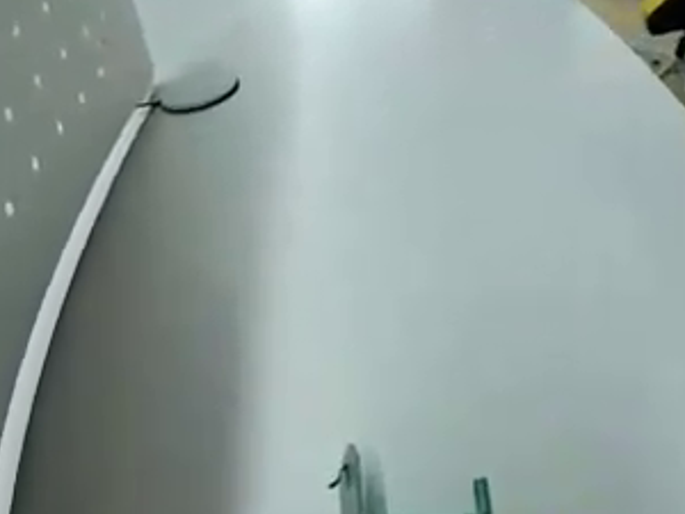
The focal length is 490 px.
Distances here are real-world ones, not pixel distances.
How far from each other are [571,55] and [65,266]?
345 millimetres

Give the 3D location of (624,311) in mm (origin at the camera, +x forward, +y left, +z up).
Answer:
(160, -106, -17)

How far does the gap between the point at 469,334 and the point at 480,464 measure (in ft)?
0.15

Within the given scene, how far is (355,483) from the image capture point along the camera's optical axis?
115 millimetres

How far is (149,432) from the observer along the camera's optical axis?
0.465 feet

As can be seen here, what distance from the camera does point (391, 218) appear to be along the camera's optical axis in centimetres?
19.7

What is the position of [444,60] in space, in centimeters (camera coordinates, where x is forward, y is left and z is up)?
(29.4, -6.4, 13.0)

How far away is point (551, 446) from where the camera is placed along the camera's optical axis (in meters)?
0.13

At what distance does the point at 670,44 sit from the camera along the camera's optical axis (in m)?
2.02

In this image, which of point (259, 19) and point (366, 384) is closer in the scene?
point (366, 384)

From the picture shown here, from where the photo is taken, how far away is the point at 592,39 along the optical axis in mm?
331

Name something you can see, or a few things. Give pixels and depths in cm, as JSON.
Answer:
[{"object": "white tabletop", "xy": [492, 231], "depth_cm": 19.0}]

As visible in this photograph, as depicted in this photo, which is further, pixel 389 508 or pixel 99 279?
pixel 99 279

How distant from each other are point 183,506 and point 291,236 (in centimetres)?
11.0

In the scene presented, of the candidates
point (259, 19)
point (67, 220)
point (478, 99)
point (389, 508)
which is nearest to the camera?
point (389, 508)

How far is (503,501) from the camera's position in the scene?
120 mm

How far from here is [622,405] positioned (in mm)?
136

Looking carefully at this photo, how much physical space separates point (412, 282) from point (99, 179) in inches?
6.48
